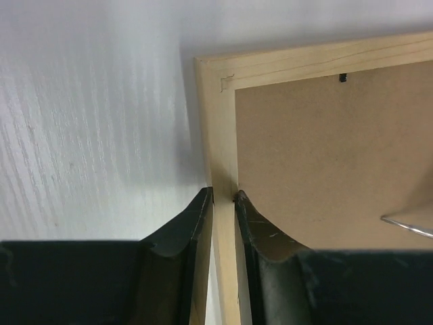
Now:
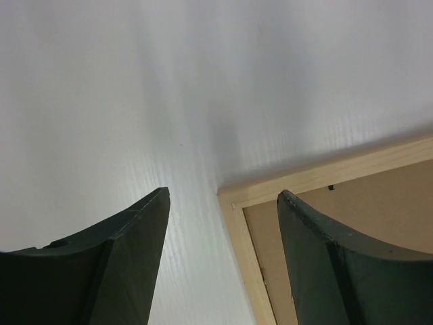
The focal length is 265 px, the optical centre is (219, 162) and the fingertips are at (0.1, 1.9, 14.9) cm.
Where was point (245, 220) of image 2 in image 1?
[235, 109]
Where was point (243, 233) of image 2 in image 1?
[228, 130]
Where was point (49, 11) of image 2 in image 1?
out of view
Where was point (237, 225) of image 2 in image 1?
[220, 116]
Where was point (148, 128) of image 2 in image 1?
out of view
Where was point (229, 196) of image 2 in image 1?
[220, 67]
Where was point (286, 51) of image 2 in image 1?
out of view
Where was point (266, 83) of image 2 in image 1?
out of view
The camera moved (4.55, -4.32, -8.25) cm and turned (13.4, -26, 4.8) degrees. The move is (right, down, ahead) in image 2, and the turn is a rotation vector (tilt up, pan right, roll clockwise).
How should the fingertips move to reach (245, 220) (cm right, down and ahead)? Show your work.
Same point in image 1: (235, 109)
Lens distortion: small
With the camera's turn undone = (235, 109) rotated by (-13.4, 26, -4.8) degrees = (365, 163)
Shift in x = 365 - 245 = 120 px
Pixels from centre = 365 - 219 = 146 px
Depth = (focal length * move right - pixels from centre * move ahead) / shift = (265 * 4.55 - 146 * (-8.25)) / 120 = (1205.75 - (-1204.5)) / 120 = 2410.25 / 120 = 20.1 cm
Right of the camera = (x - centre x) * depth / focal length = (245 - 219) * 20.1 / 265 = 2.0 cm
Down from the camera = (y - centre y) * depth / focal length = (220 - 162) * 20.1 / 265 = 4.4 cm
Offset = (right, down, depth) - fingertips = (2.0, 4.4, 20.1) - (0.1, 1.9, 14.9) = (1.9, 2.5, 5.2) cm
Between the fingers? no
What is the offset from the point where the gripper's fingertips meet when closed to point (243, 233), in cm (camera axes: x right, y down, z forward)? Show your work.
Same point in image 1: (228, 130)
Lens distortion: small
With the camera's turn undone = (228, 130) rotated by (-13.4, 26, -4.8) degrees = (359, 187)
Shift in x = 359 - 243 = 116 px
Pixels from centre = 359 - 219 = 140 px
Depth = (focal length * move right - pixels from centre * move ahead) / shift = (265 * 4.55 - 140 * (-8.25)) / 116 = (1205.75 - (-1155)) / 116 = 2360.75 / 116 = 20.4 cm
Right of the camera = (x - centre x) * depth / focal length = (243 - 219) * 20.4 / 265 = 1.8 cm
Down from the camera = (y - centre y) * depth / focal length = (233 - 162) * 20.4 / 265 = 5.5 cm
Offset = (right, down, depth) - fingertips = (1.8, 5.5, 20.4) - (0.1, 1.9, 14.9) = (1.7, 3.6, 5.5) cm
Between the fingers? no
